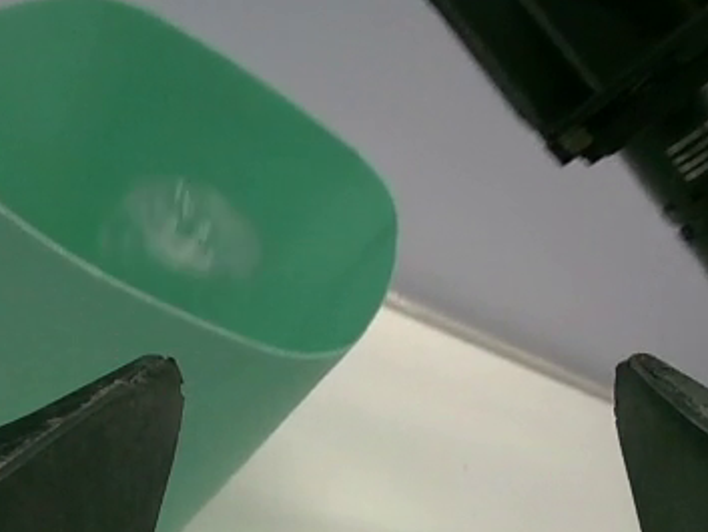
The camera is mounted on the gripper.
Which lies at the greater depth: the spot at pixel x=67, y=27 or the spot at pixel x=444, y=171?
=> Probably the spot at pixel x=444, y=171.
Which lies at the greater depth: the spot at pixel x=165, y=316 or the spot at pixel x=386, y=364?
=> Probably the spot at pixel x=386, y=364.
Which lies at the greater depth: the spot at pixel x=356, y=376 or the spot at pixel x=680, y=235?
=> Probably the spot at pixel x=356, y=376.
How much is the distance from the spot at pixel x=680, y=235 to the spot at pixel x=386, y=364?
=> Around 0.487 meters.
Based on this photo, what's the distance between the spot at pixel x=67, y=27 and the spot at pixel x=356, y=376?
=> approx 0.419 meters
